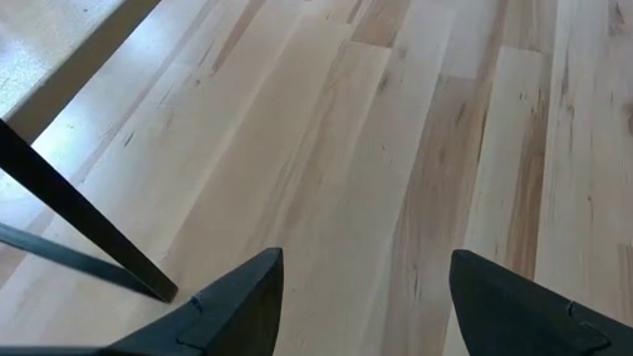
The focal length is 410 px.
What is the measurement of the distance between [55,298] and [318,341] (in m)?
0.16

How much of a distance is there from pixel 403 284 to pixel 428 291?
0.049 ft

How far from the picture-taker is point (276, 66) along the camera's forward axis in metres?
0.35

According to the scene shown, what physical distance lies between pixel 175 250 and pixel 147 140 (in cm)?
9.8

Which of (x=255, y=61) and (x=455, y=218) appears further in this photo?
(x=255, y=61)

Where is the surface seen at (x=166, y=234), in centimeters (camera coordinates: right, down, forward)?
(-9.7, 3.7, 26.8)

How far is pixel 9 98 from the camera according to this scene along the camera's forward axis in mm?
133

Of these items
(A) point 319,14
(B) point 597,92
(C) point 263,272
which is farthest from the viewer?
(A) point 319,14

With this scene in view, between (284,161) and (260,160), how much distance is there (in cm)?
1.7

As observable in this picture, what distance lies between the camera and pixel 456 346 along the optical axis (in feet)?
0.71

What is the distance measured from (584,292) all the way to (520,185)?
0.252 feet

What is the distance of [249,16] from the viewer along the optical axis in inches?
15.24

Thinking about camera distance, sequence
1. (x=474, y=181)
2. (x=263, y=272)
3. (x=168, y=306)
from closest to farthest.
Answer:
(x=263, y=272)
(x=168, y=306)
(x=474, y=181)

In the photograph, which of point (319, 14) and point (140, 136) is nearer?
point (140, 136)

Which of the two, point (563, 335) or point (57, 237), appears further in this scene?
point (57, 237)

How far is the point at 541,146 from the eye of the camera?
283mm

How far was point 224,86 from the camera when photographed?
1.112ft

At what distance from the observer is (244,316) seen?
72 millimetres

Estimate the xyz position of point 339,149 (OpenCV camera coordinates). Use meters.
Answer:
(0.017, -0.021, 0.295)

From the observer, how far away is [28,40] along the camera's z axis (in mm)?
149

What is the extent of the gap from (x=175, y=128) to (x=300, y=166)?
0.10 m

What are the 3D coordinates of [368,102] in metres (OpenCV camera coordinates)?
(0.041, -0.058, 0.318)

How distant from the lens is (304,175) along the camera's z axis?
0.935 feet
